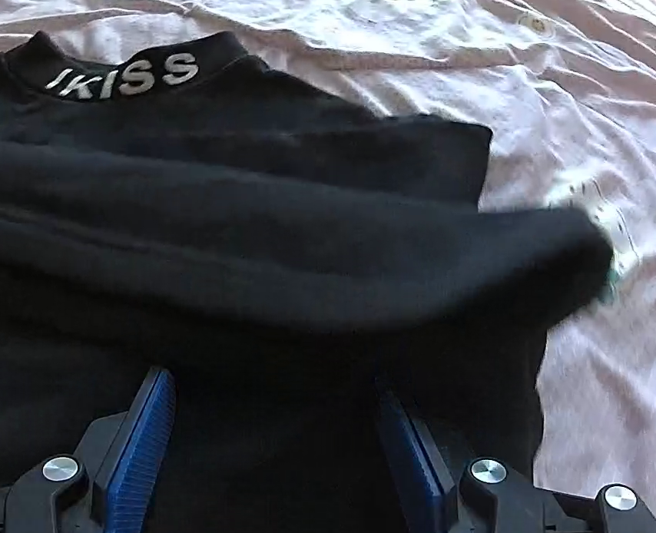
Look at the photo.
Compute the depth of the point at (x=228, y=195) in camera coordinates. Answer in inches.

5.4

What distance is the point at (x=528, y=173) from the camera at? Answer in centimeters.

21.0

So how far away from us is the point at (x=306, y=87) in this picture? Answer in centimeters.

22.7

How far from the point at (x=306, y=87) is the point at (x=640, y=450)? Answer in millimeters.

221

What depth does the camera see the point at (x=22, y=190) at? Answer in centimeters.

13.6

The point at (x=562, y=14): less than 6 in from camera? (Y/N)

N

